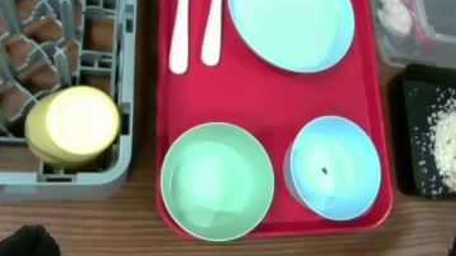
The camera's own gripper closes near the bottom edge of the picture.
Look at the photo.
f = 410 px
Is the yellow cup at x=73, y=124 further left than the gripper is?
Yes.
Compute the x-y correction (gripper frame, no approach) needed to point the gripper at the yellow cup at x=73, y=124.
Left: 145 mm, down: 88 mm.
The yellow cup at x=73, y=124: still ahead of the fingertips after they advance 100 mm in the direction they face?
Yes.
